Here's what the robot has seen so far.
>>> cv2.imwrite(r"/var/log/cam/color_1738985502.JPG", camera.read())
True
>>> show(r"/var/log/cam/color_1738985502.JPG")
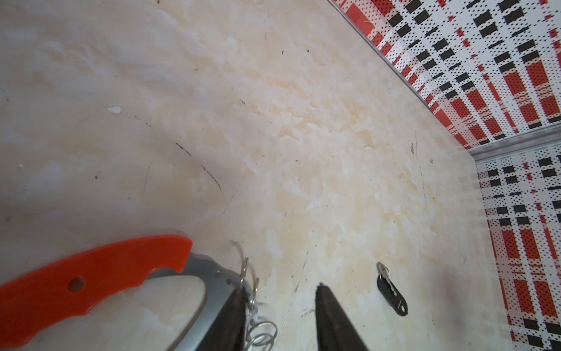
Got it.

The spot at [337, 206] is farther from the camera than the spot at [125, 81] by 9.2 cm.
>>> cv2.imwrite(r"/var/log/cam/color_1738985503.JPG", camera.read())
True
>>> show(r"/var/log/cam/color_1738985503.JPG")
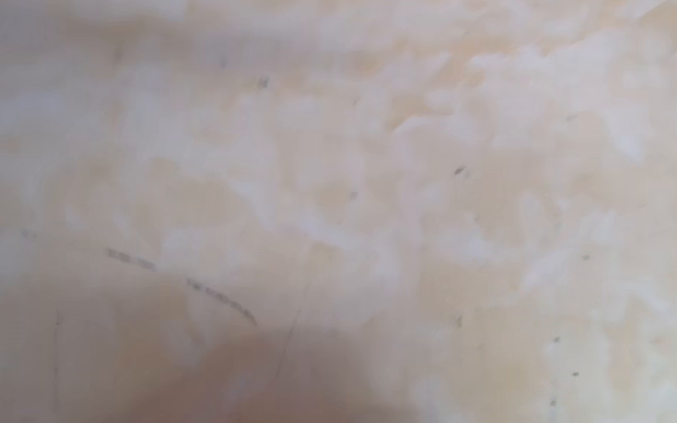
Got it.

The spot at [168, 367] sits 15.7 cm from the camera.
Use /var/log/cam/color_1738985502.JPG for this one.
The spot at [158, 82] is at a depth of 16.6 cm.
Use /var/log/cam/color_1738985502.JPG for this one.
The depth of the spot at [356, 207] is 26.6 cm.
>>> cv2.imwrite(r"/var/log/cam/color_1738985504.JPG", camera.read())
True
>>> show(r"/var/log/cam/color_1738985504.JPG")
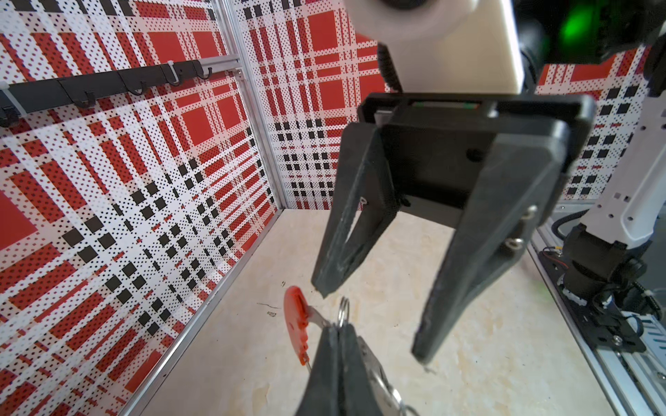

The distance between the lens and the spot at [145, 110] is 44.9 cm.
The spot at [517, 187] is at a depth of 7.7 cm.
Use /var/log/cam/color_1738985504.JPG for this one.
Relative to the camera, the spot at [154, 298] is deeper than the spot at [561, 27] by 35.0 cm.
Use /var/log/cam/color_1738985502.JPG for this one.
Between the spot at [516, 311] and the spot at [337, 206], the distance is 63.5 cm.
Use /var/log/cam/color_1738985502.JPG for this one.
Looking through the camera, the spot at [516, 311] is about 50.9 cm away.
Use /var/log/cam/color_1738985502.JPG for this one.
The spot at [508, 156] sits 61.7 cm from the camera.
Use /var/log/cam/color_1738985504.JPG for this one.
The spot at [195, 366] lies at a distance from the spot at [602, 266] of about 71.5 cm.
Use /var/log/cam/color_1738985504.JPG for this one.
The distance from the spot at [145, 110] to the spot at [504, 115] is 57.9 cm.
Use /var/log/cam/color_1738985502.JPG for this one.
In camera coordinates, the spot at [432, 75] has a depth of 51.0 cm.
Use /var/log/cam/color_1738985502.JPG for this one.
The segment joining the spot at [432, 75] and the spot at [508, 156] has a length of 36.2 cm.
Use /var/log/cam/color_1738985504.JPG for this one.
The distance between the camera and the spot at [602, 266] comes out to 35.9 cm.
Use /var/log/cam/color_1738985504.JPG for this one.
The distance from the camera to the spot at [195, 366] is 44.9 cm.
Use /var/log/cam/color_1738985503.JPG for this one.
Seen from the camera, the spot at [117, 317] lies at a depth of 16.3 cm.
